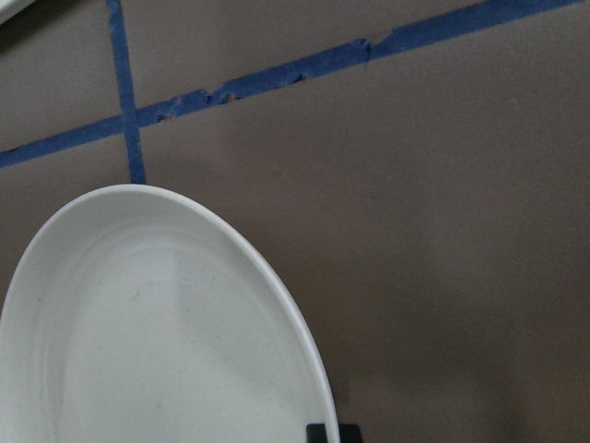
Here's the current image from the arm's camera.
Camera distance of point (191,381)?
Roughly 20 centimetres.

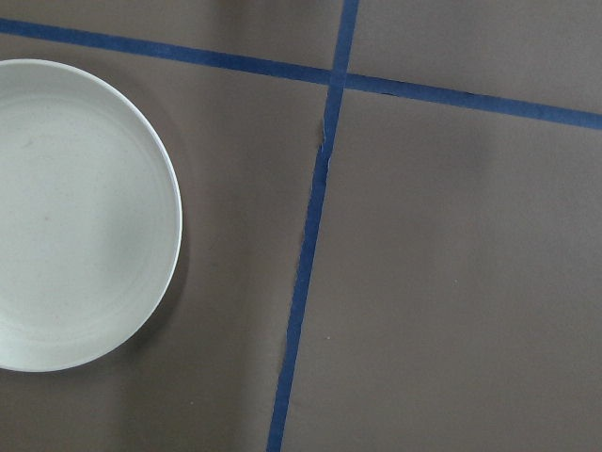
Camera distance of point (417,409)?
Roughly 31 centimetres.

